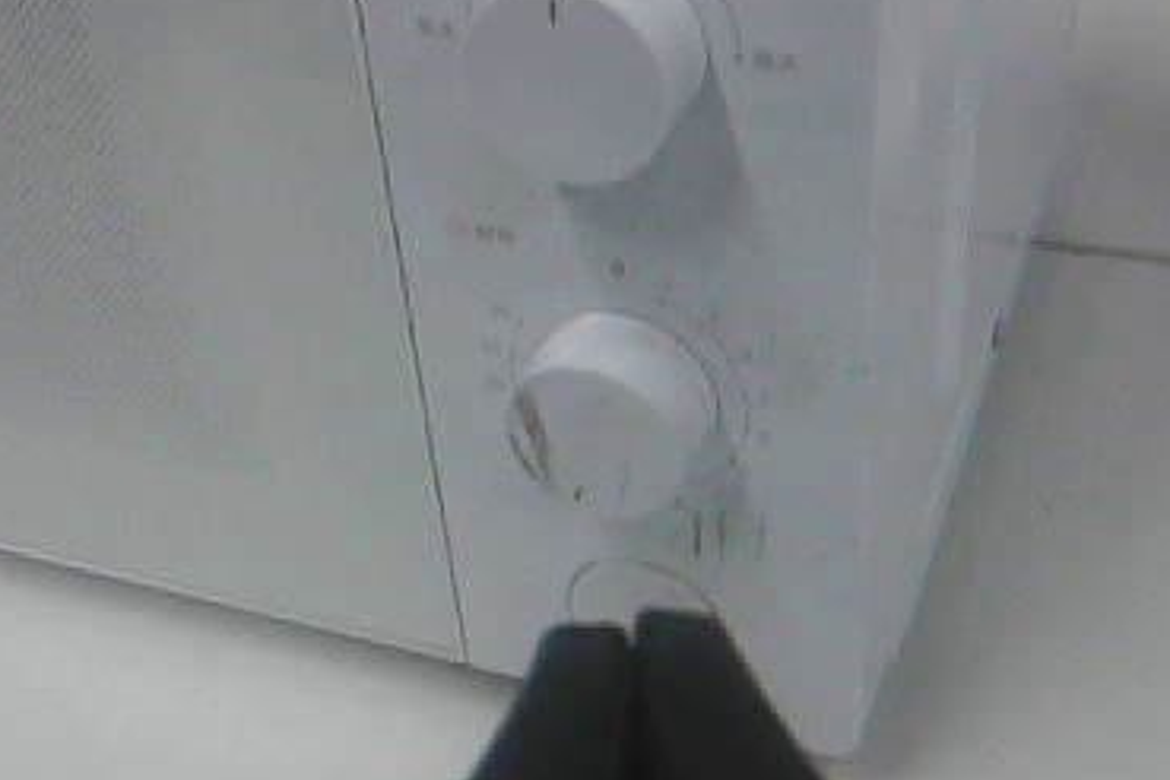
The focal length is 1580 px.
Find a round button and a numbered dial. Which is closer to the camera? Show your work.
Round button: pixel (585, 52), depth ≈ 24.6 cm
Numbered dial: pixel (613, 401), depth ≈ 28.4 cm
Depths: 24.6 < 28.4
Closer: round button
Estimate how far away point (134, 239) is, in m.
0.332
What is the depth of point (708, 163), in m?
0.268
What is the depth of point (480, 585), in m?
0.353
